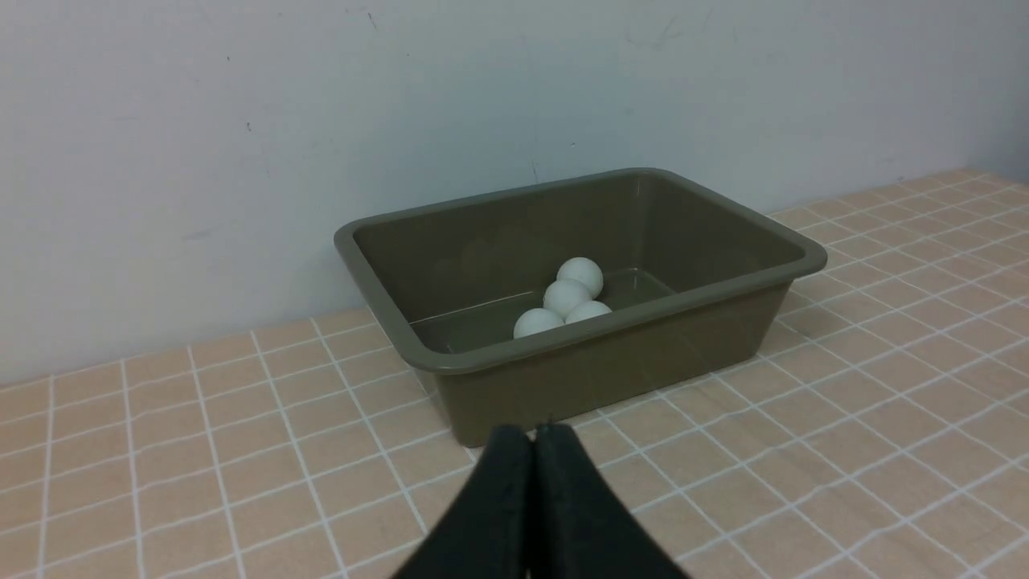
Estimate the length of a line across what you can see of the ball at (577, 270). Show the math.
Real span ≈ 3.7 cm
Edge pixels: (564, 263), (602, 285)
Apparent span = √((602 − 564)² + (285 − 263)²) = 44 px
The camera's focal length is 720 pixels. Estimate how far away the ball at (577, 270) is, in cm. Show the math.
Distance = focal length × real span ÷ apparent span = 720 × 3.7 ÷ 44 = 60.5 cm
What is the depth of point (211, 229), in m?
0.559
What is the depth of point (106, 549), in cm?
40.0
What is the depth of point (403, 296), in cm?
58.9
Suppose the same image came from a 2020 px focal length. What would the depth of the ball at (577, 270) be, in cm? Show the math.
Distance = focal length × real span ÷ apparent span = 2020 × 3.7 ÷ 44 = 169.9 cm
